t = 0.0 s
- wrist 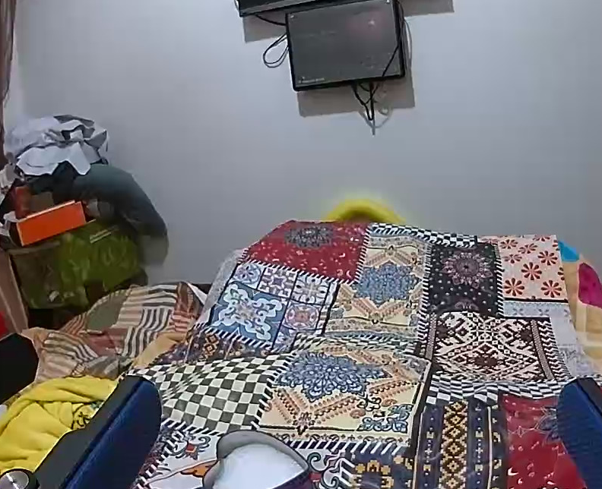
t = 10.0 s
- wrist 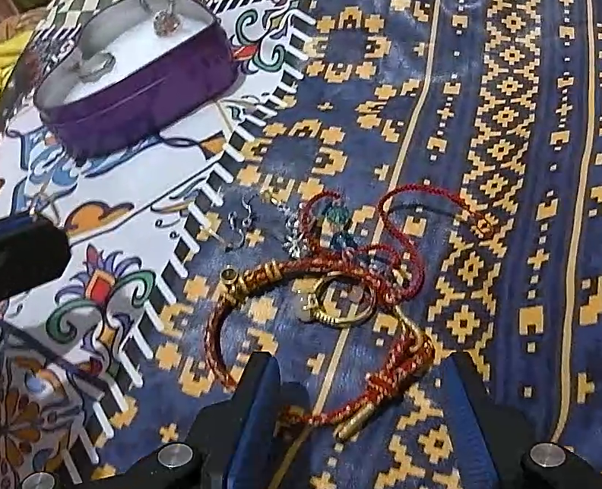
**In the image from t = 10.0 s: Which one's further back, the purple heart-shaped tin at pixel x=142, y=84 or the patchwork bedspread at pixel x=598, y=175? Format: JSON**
{"answer": "purple heart-shaped tin"}

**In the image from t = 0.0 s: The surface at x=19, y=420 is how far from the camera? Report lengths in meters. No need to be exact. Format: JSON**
{"answer_m": 0.6}

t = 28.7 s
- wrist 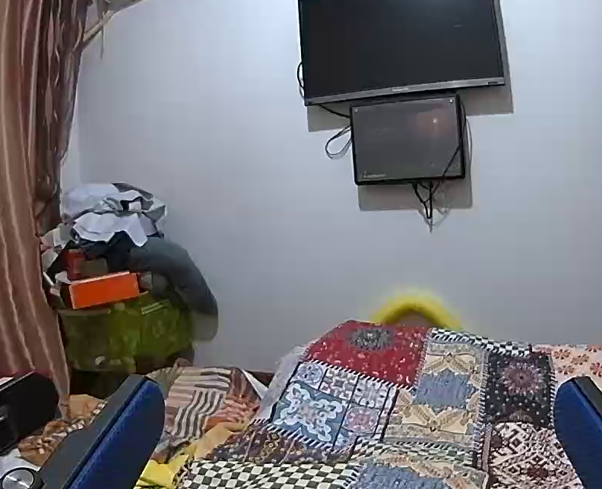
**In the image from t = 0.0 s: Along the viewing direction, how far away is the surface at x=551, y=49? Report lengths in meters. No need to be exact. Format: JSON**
{"answer_m": 1.3}

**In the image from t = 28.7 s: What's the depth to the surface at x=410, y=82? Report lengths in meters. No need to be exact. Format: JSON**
{"answer_m": 1.5}

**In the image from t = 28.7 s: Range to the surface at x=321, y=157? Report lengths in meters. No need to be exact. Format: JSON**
{"answer_m": 1.8}

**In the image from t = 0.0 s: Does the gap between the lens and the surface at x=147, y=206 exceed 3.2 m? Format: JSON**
{"answer": false}

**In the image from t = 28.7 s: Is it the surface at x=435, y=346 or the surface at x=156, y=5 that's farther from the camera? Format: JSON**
{"answer": "surface at x=156, y=5"}

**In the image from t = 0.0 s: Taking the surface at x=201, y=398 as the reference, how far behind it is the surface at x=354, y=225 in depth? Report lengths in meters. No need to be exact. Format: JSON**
{"answer_m": 0.5}

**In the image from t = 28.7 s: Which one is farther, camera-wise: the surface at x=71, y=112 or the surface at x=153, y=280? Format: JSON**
{"answer": "surface at x=71, y=112"}

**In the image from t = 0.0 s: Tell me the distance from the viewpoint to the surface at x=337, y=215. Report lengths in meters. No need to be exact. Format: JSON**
{"answer_m": 1.8}

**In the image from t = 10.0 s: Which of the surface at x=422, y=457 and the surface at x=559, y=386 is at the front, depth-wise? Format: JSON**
{"answer": "surface at x=559, y=386"}

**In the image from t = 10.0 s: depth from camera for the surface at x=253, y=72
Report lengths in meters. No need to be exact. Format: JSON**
{"answer_m": 0.2}

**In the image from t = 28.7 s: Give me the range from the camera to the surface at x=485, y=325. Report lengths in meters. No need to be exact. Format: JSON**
{"answer_m": 1.6}

